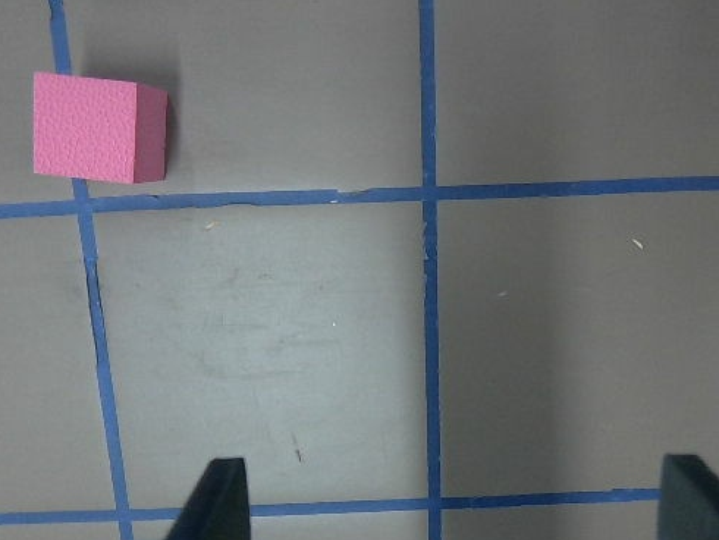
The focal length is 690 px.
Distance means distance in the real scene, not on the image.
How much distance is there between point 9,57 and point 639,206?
0.440 meters

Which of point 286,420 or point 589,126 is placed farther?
point 286,420

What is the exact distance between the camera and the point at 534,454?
20.35 inches

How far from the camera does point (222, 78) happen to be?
18.66 inches

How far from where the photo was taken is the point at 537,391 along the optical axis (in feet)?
1.663

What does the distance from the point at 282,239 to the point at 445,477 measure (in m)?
0.221

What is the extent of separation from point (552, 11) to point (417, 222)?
166 millimetres

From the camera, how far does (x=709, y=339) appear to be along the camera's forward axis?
0.493 meters

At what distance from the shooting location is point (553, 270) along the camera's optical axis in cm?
48.9

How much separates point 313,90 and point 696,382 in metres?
0.353

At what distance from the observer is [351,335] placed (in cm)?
50.5

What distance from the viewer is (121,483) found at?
535 millimetres

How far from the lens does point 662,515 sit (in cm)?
13.7

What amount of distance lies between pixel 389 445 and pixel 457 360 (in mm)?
85

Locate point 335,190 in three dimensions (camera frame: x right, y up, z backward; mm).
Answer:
(-17, 56, -485)

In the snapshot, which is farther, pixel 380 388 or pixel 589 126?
pixel 380 388

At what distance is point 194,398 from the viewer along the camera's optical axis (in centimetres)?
51.9

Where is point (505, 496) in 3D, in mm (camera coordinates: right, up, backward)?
(114, -178, -525)

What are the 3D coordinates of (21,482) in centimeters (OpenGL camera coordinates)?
(-26.0, -16.4, -53.8)

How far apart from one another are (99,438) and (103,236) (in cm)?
15.4

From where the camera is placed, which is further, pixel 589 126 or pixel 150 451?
pixel 150 451
